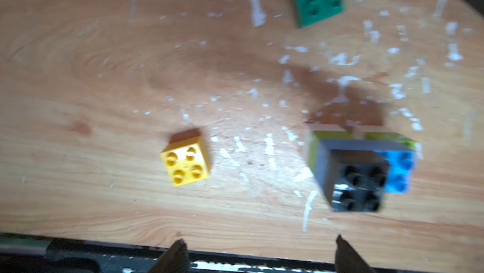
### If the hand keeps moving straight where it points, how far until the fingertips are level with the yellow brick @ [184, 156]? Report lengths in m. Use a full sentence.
Moving straight along its axis, the tool tip reaches the level of the yellow brick @ [184, 156] after 0.081 metres.

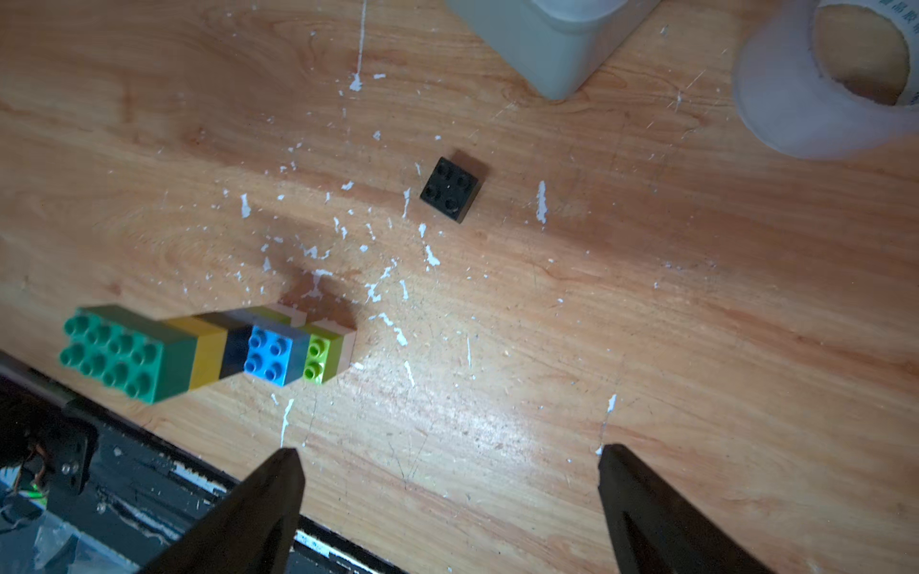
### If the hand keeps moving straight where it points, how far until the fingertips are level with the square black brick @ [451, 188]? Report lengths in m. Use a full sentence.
Moving straight along its axis, the tool tip reaches the level of the square black brick @ [451, 188] after 0.165 metres.

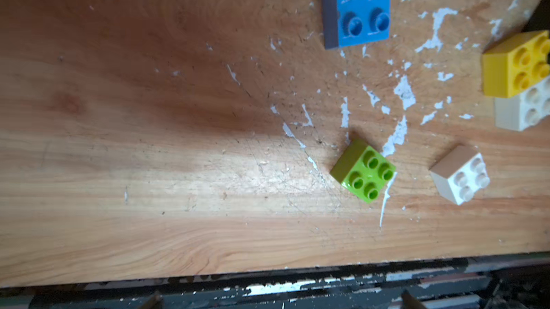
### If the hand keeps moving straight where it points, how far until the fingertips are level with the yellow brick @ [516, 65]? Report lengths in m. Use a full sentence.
Moving straight along its axis, the tool tip reaches the level of the yellow brick @ [516, 65] after 0.113 metres.

